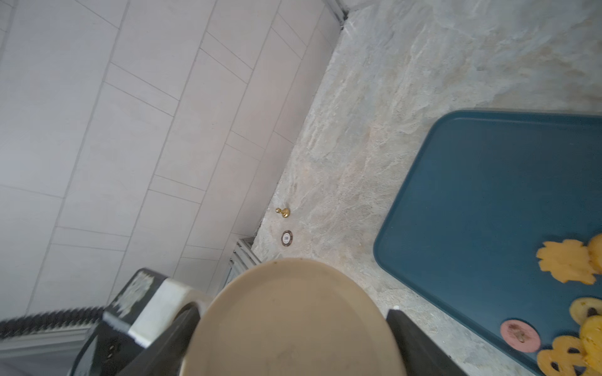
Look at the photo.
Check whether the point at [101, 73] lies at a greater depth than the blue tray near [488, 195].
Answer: yes
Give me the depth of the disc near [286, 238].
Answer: 57 centimeters
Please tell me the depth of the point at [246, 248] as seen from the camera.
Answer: 67 centimeters
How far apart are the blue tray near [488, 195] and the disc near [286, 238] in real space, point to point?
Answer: 41 centimeters
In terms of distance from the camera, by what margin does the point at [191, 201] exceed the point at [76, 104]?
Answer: 18 centimeters
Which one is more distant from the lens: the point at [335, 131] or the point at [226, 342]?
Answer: the point at [335, 131]
